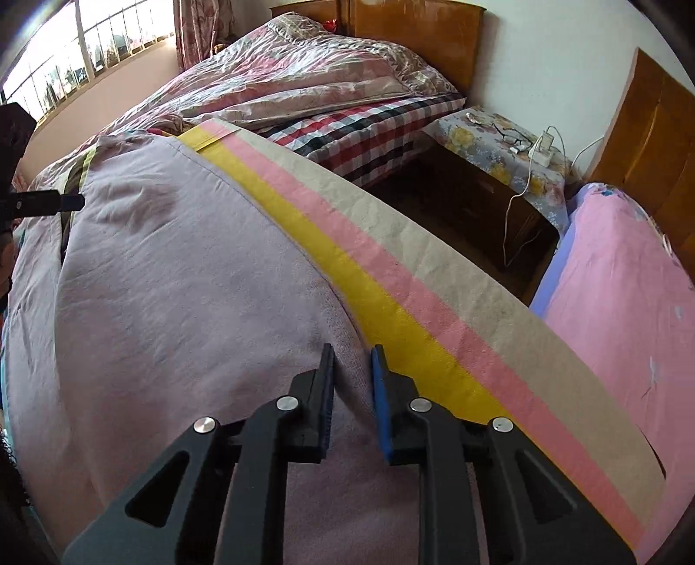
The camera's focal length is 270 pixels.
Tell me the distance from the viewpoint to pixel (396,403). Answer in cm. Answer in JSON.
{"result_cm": 8.3}
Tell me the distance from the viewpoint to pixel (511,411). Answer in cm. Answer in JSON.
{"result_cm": 13.2}
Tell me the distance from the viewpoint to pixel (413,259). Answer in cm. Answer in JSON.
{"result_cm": 18.8}
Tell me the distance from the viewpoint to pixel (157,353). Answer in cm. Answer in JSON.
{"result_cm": 13.9}
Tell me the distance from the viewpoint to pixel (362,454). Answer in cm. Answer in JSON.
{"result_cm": 11.6}
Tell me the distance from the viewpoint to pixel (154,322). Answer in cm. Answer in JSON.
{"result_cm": 15.1}
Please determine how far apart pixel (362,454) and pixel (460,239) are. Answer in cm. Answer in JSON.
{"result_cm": 97.8}
